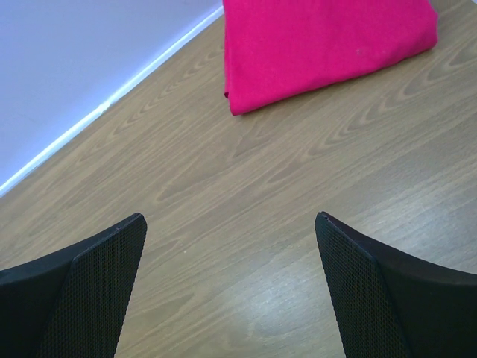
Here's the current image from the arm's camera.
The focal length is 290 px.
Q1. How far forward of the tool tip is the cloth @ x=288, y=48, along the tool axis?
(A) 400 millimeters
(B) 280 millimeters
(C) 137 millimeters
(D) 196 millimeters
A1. B

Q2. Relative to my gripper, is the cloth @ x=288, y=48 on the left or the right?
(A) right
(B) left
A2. A

